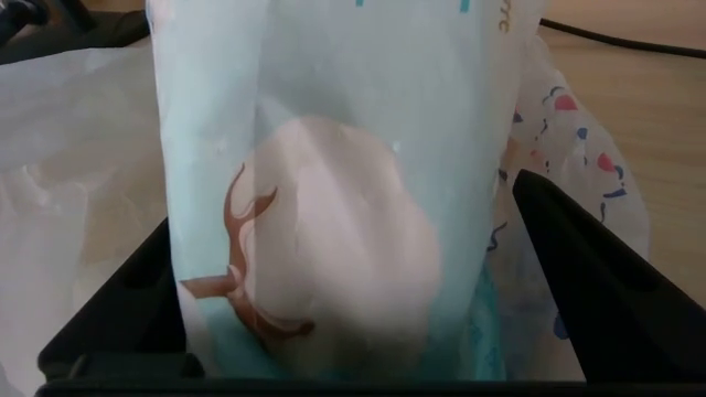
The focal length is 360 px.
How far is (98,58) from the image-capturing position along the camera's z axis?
0.27 m

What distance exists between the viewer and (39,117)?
0.23 m

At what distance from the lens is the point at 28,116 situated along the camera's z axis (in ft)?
0.75

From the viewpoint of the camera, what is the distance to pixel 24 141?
0.21m

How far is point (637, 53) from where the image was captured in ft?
0.91

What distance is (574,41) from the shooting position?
1.000 ft

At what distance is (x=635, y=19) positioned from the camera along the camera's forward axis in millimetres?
311
